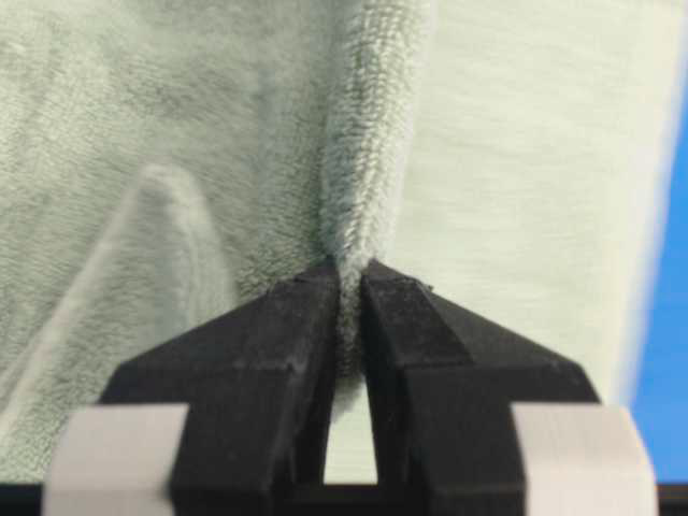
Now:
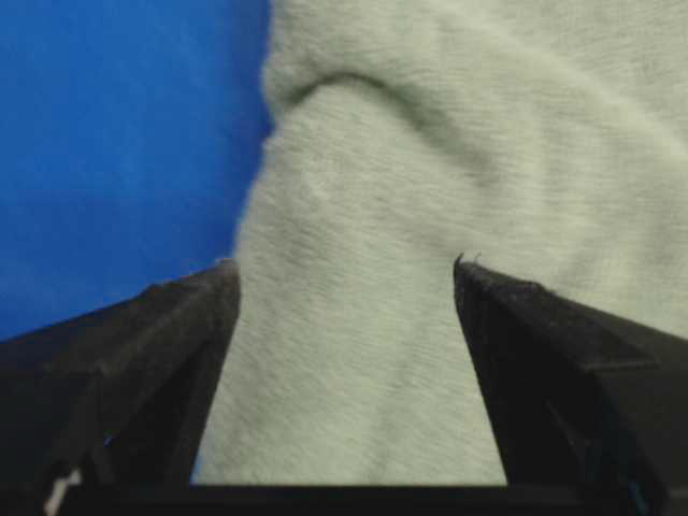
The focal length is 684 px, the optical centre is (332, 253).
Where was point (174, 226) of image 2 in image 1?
out of view
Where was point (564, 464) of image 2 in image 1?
on the gripper
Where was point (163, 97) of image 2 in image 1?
out of view
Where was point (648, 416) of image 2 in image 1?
on the gripper
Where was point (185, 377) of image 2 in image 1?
on the gripper
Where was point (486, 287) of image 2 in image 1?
on the gripper
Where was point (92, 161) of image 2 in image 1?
out of view
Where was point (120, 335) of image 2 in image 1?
on the gripper
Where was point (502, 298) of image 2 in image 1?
on the gripper
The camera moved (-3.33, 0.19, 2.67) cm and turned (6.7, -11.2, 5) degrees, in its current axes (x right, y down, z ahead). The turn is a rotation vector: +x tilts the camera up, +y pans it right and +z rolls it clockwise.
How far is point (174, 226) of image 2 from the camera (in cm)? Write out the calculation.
Same point in image 1: out of view, so can't triangulate
Depth by eye ≈ 21.0 cm
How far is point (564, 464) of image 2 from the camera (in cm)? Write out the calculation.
Same point in image 1: it moves with the camera, so can't triangulate
Depth by eye ≈ 12.4 cm
